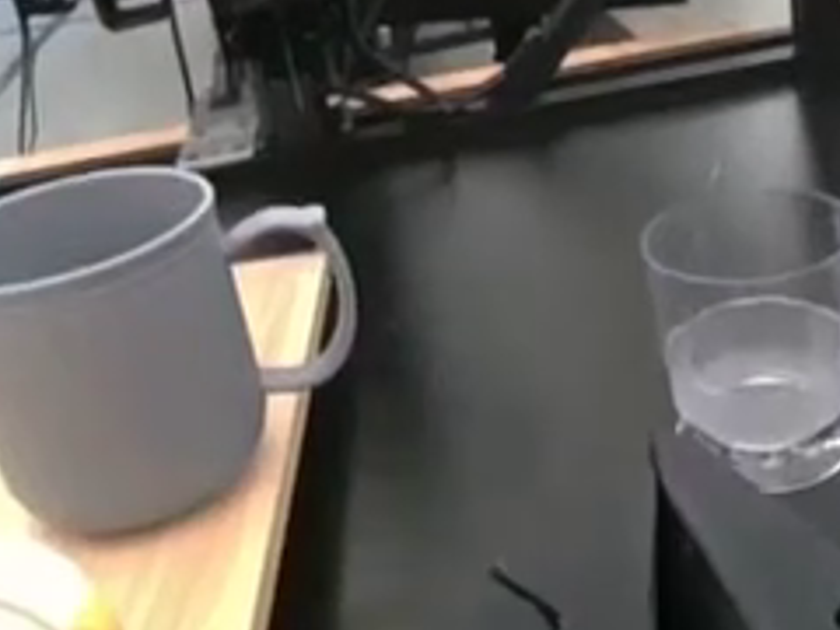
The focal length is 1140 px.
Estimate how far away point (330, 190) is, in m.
0.694
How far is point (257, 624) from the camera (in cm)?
31.9
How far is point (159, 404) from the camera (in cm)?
33.2
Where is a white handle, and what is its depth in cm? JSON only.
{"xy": [1, 575], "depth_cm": 20.9}
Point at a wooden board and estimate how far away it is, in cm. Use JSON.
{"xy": [190, 575], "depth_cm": 33.1}
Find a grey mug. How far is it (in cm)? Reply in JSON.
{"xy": [82, 299], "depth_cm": 30.7}
